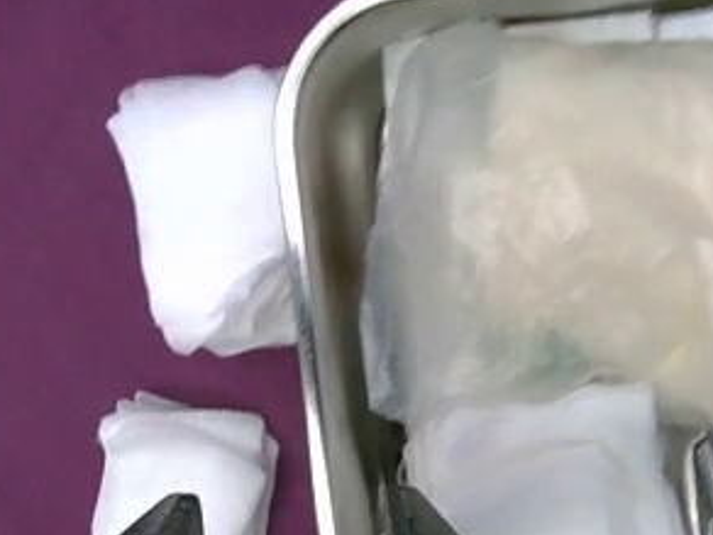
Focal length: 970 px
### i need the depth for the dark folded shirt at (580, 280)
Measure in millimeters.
Not visible

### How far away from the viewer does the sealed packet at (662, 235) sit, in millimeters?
186

